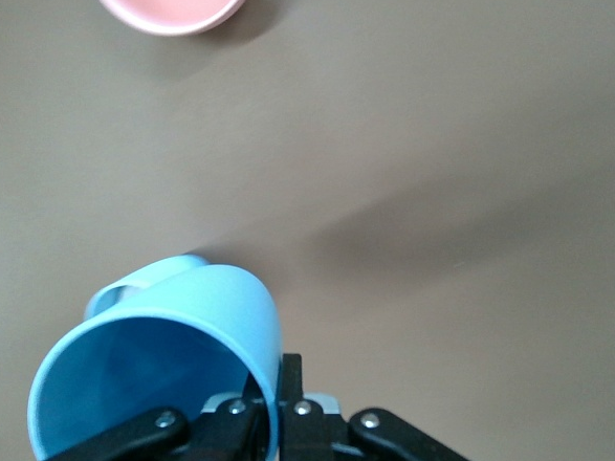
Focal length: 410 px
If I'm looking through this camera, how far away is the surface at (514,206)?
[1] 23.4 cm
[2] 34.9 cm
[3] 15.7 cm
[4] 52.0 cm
2
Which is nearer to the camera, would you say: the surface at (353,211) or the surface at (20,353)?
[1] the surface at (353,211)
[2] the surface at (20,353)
1
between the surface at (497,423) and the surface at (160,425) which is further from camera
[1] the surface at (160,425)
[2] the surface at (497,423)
2
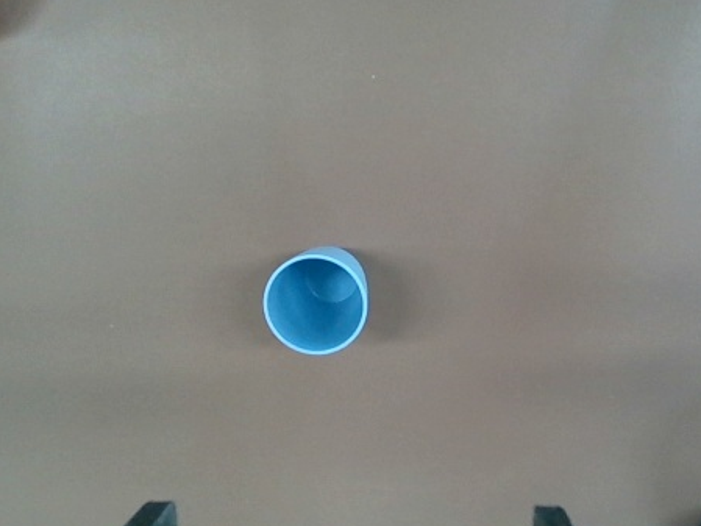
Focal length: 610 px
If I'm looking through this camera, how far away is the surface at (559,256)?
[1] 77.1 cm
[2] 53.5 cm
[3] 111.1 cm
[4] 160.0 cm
2
